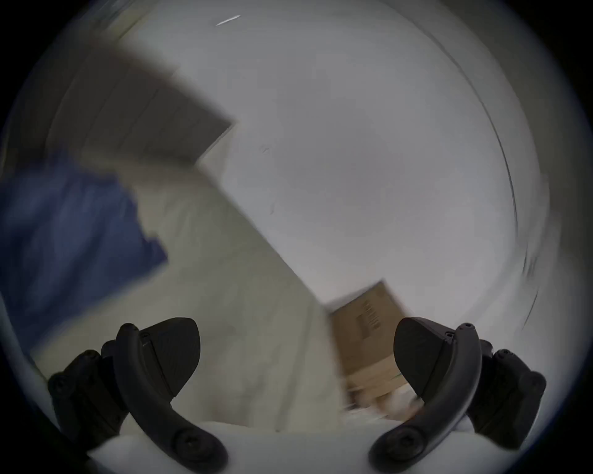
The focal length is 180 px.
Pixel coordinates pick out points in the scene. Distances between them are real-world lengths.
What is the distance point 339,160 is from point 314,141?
19.2 centimetres

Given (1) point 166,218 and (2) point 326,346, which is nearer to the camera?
(1) point 166,218

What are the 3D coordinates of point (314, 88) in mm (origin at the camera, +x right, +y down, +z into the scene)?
(114, -946, 842)

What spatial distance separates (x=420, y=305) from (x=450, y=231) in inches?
29.75

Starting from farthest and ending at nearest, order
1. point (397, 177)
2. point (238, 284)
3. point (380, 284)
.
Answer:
point (380, 284) → point (397, 177) → point (238, 284)

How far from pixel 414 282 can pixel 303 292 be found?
98.8 cm

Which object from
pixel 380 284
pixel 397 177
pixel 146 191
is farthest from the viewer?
pixel 380 284

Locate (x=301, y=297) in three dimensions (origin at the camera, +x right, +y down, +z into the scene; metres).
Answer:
(0.032, 0.380, 1.067)

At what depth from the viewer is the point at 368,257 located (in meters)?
1.191

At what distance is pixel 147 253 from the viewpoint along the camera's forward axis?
0.317 metres

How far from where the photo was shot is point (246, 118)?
0.896 m

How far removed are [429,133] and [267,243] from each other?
1.465 meters

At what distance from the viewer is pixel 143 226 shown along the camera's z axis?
0.345 metres

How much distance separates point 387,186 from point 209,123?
3.753 feet

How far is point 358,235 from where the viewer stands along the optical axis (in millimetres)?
1140

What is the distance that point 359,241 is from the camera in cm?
115.3

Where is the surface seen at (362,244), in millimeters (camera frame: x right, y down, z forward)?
(454, 46, 1161)

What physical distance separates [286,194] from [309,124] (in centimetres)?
46.6

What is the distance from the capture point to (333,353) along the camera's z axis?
920 mm

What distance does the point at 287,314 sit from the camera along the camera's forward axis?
0.771 meters

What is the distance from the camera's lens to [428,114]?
2.851 feet

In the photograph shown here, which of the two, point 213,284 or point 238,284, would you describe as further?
point 238,284
